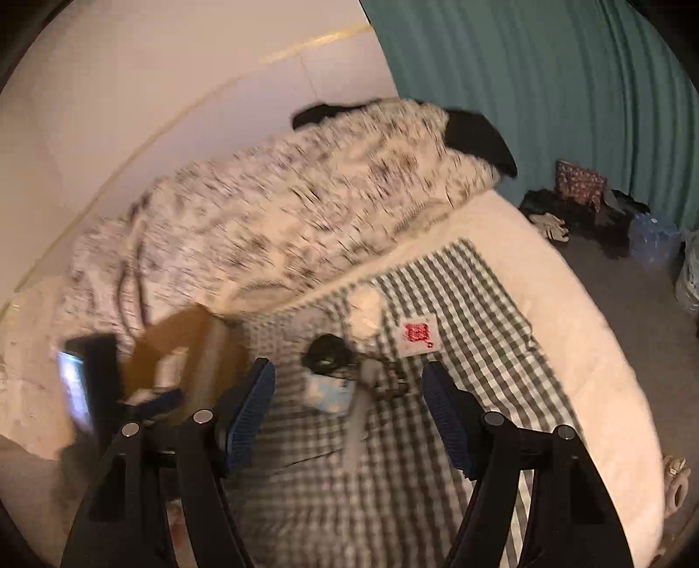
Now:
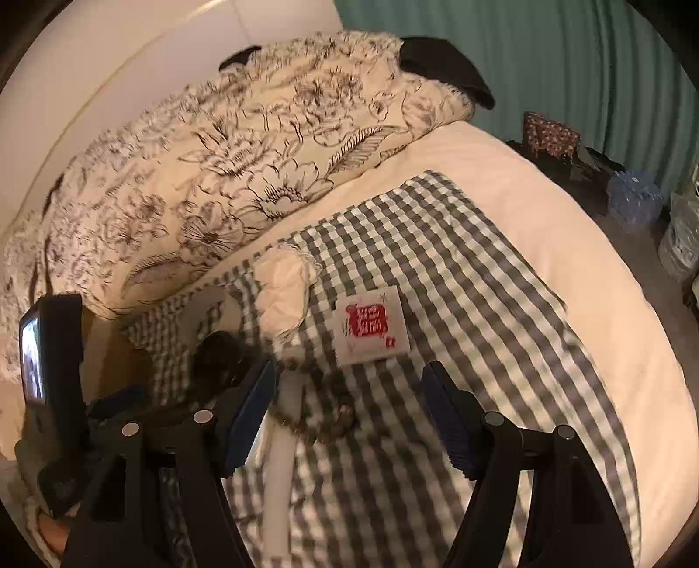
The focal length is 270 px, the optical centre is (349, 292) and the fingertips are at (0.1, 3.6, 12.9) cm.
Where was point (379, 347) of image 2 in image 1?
[423, 347]
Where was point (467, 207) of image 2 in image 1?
[482, 266]
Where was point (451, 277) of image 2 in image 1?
[468, 310]
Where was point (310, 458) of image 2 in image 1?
[379, 410]
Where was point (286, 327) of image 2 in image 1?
[369, 334]
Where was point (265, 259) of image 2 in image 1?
[355, 293]
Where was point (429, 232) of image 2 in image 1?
[457, 282]
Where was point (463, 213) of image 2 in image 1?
[479, 271]
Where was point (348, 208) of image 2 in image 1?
[407, 262]
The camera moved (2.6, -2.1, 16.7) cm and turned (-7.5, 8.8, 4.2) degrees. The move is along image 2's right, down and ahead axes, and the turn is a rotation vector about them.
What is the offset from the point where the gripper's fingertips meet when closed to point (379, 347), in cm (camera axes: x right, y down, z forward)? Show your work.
In image 1: (423, 347)
Lens distortion: too large to triangulate
Depth ≈ 21.6 cm
Right of the camera = (x - centre x) * depth / focal length = (379 - 349) * 21.6 / 270 = 2.4 cm
Down from the camera = (y - centre y) * depth / focal length = (347 - 292) * 21.6 / 270 = 4.4 cm
From the fingertips = (right, down, depth) - fingertips = (2.4, 4.4, 21.6) - (0.1, 3.6, 12.9) = (2.3, 0.8, 8.7) cm
Would closing now pinch that exact spot? no
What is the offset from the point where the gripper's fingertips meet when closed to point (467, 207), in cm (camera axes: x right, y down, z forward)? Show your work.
In image 1: (482, 266)
Lens distortion: too large to triangulate
Depth ≈ 24.2 cm
Right of the camera ≈ 11.8 cm
Down from the camera ≈ -8.6 cm
From the fingertips = (right, down, depth) - fingertips = (11.8, -8.6, 24.2) - (0.1, 3.6, 12.9) = (11.7, -12.2, 11.3) cm
Would closing now pinch that exact spot? no
